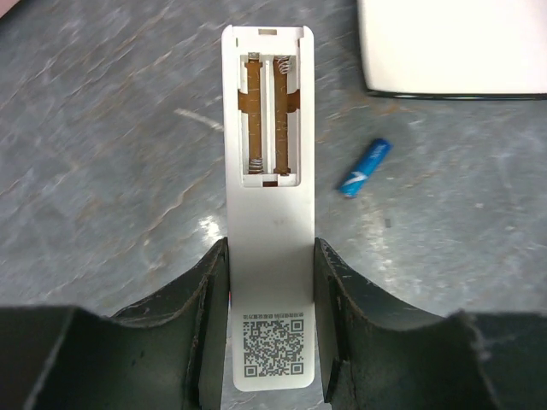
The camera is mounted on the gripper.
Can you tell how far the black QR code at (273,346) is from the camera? About 0.140 meters
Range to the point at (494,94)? About 0.202 meters
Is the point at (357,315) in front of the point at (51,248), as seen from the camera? Yep
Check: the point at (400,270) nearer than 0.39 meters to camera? Yep
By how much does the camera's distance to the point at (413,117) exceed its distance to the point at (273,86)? About 0.085 meters
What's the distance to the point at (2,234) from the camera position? About 0.212 meters
